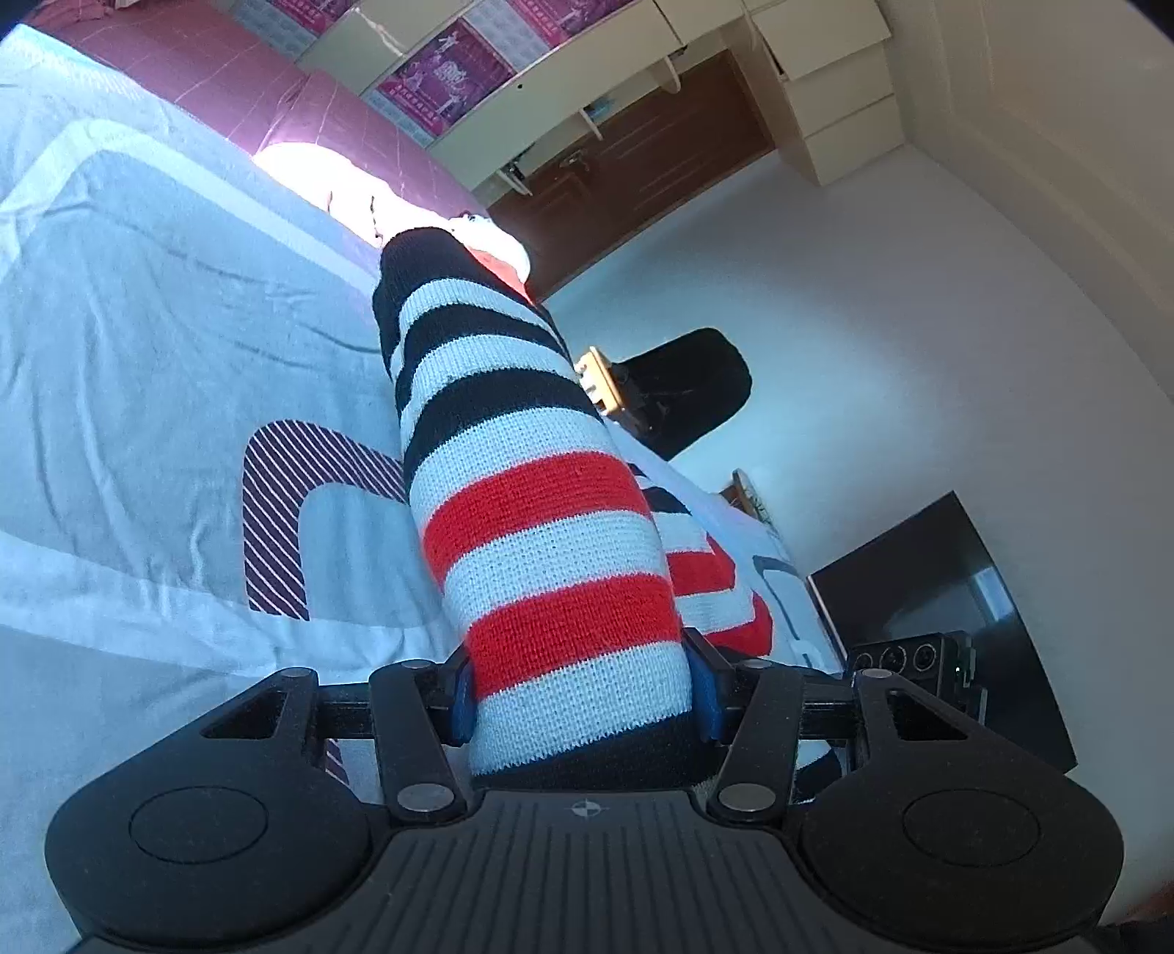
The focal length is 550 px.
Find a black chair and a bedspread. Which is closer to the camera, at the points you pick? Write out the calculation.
Black chair: pixel (690, 382), depth: about 286.7 cm
Bedspread: pixel (147, 352), depth: about 14.9 cm
Depths: 14.9 < 286.7
Answer: bedspread
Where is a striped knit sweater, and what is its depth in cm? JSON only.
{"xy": [543, 529], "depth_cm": 14.6}
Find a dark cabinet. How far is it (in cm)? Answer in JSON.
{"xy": [932, 587], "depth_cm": 184.7}
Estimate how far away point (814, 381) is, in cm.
258.5
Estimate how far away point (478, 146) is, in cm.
217.3
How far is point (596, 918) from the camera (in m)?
0.046
